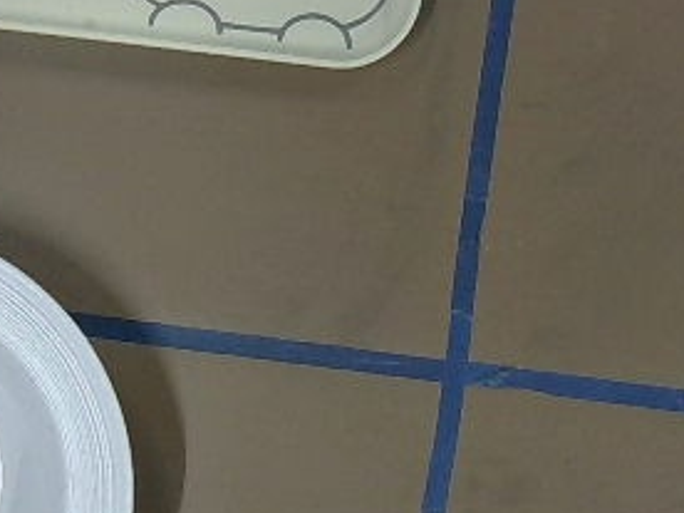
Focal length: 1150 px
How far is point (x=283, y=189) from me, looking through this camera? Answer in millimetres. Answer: Close to 504 millimetres.
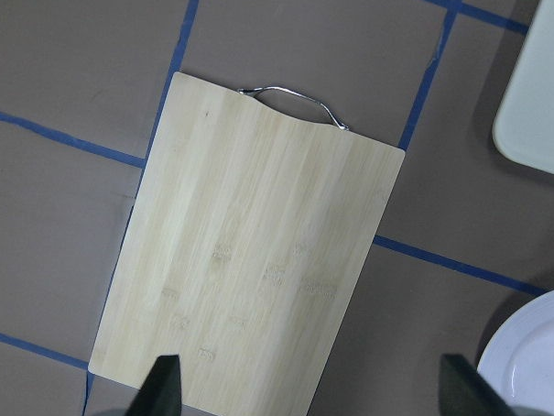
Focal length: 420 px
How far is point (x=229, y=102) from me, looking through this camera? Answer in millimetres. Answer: Close to 421 millimetres.
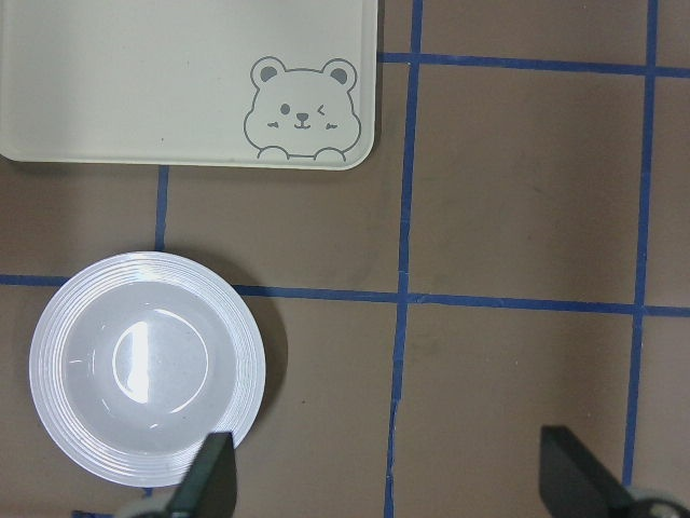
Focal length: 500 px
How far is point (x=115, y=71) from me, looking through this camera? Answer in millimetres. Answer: Close to 496 millimetres.
